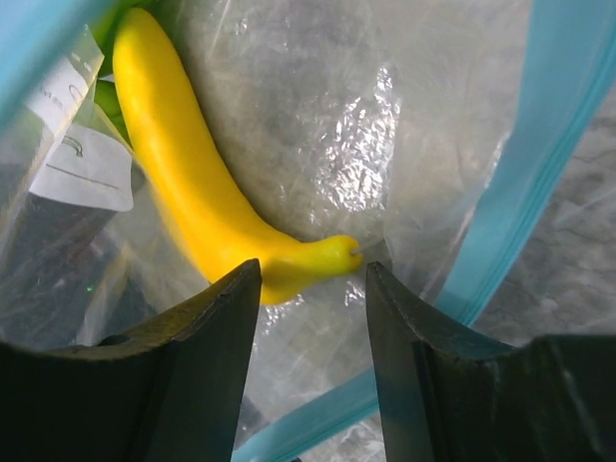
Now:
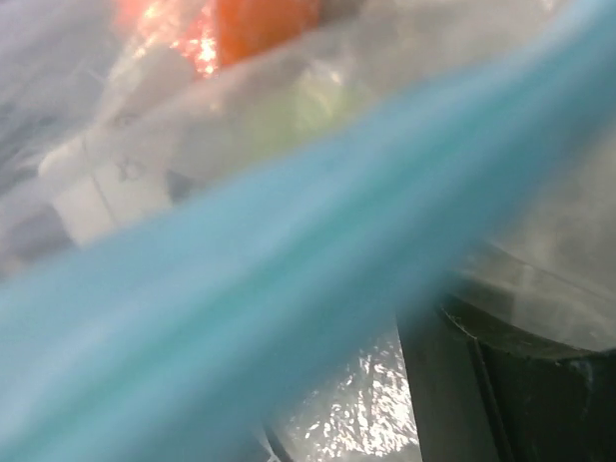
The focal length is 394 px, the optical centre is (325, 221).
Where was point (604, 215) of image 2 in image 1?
[412, 40]
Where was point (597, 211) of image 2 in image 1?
[408, 38]
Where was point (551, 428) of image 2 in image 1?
on the gripper
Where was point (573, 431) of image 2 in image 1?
on the gripper
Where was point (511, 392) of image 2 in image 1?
on the gripper
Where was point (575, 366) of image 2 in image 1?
on the gripper
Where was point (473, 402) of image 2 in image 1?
on the gripper
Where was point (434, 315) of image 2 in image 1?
on the gripper
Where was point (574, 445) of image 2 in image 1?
on the gripper
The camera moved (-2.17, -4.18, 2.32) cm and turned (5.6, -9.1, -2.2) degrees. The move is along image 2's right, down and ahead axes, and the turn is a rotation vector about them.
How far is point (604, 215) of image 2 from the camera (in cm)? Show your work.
Same point in image 1: (412, 40)
Lens distortion: small
Without the rotation = (412, 40) rotated by (-5.6, 9.1, 2.2) degrees = (482, 82)
Disparity in y = 82 - 215 = -133 px
Pixels from centre = 82 - 221 = -139 px
Depth = (focal length * move down - pixels from centre * move ahead) / disparity = (394 * (-4.18) - (-139) * 2.32) / (-133) = (-1646.92 - (-322.48)) / (-133) = -1324.44 / (-133) = 10.0 cm
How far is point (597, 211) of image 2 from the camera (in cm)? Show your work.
Same point in image 1: (408, 38)
Lens distortion: small
Without the rotation = (408, 38) rotated by (-5.6, 9.1, 2.2) degrees = (478, 80)
Disparity in y = 80 - 211 = -131 px
Pixels from centre = 80 - 221 = -141 px
Depth = (focal length * move down - pixels from centre * move ahead) / disparity = (394 * (-4.18) - (-141) * 2.32) / (-131) = (-1646.92 - (-327.12)) / (-131) = -1319.8 / (-131) = 10.1 cm
